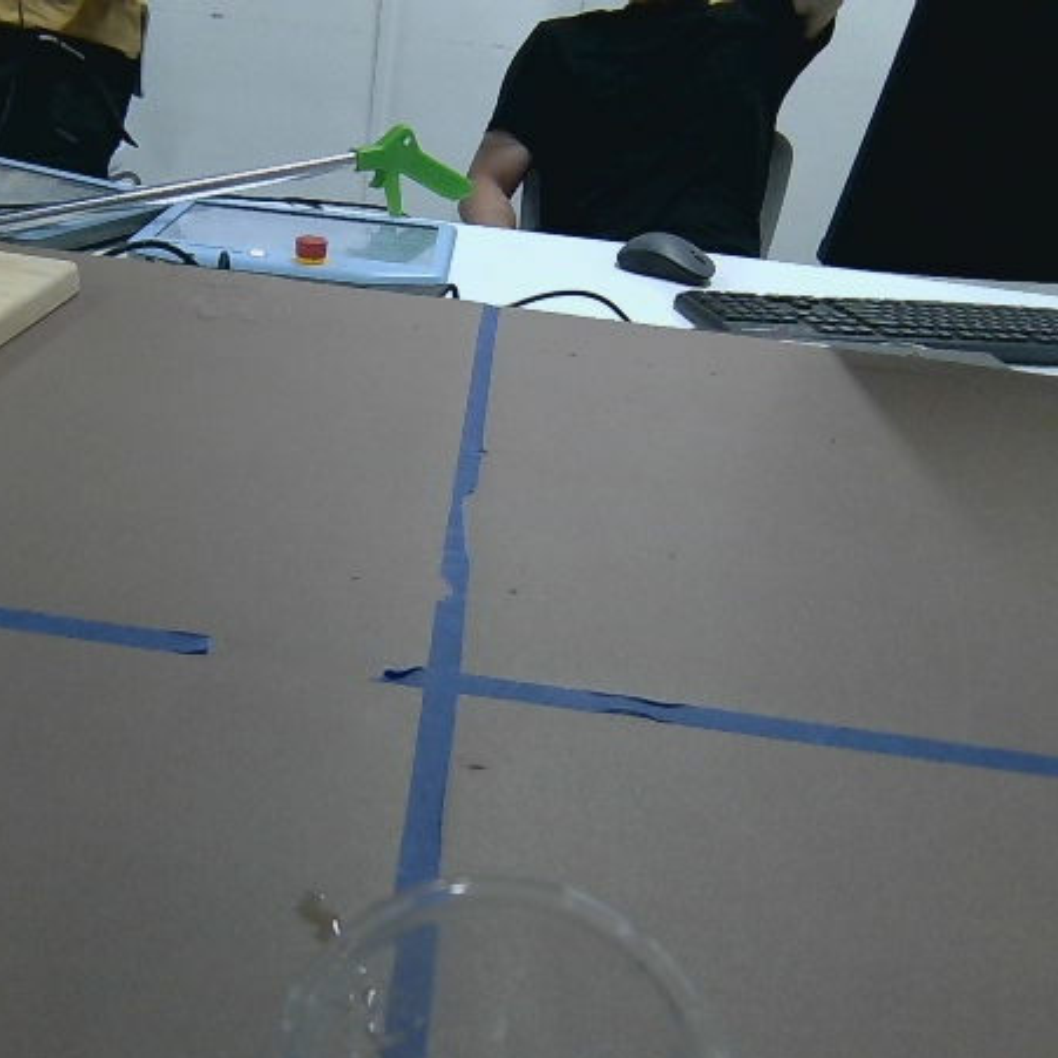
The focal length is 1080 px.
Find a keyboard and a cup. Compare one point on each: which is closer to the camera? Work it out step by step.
Keyboard: pixel (1019, 334), depth ≈ 104.5 cm
Cup: pixel (475, 1002), depth ≈ 22.4 cm
Comparison: 22.4 < 104.5
Closer to the camera: cup
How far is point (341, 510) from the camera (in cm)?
41.6
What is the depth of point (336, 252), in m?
1.022
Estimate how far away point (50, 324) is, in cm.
56.1
